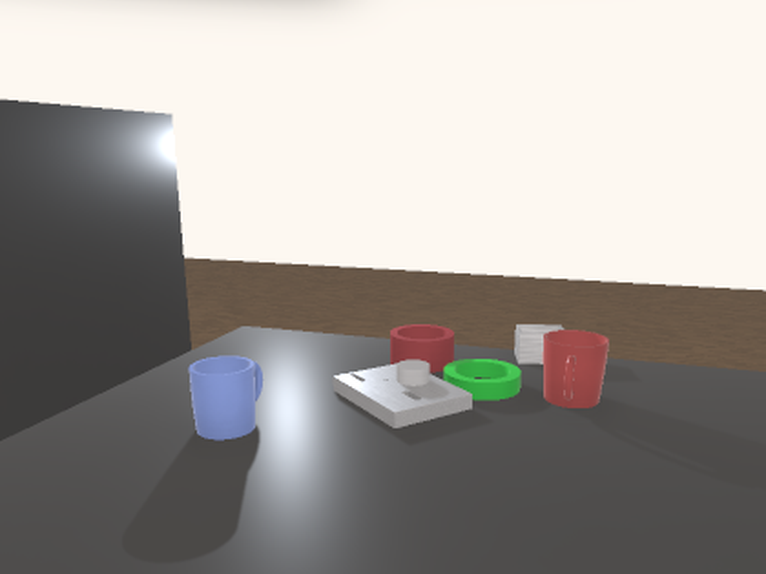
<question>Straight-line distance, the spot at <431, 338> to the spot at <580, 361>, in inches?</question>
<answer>About 11.2 in.</answer>
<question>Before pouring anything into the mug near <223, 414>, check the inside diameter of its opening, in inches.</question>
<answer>About 2.5 in.</answer>
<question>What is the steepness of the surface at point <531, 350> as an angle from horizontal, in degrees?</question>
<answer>About 90°.</answer>
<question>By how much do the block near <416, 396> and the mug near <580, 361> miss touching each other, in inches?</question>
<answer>About 4.0 in.</answer>
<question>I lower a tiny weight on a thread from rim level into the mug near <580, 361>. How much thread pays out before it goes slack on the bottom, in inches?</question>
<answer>About 3.0 in.</answer>
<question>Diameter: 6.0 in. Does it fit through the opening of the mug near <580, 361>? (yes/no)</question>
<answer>No.</answer>
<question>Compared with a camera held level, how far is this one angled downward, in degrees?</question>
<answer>About 11°.</answer>
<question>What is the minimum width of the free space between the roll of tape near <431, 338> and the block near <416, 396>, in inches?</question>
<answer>About 0.7 in.</answer>
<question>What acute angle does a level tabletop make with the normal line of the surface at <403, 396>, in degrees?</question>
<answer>About 88°.</answer>
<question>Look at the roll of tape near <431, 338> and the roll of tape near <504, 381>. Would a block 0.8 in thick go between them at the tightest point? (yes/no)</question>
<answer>Yes.</answer>
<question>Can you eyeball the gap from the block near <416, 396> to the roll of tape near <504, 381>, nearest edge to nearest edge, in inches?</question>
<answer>About 0.4 in.</answer>
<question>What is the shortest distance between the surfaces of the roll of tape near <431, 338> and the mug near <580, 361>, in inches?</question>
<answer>About 6.1 in.</answer>
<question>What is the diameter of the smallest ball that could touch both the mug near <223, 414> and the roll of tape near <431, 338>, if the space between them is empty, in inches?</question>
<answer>About 9.1 in.</answer>
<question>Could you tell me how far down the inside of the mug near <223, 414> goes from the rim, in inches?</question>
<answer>About 2.9 in.</answer>
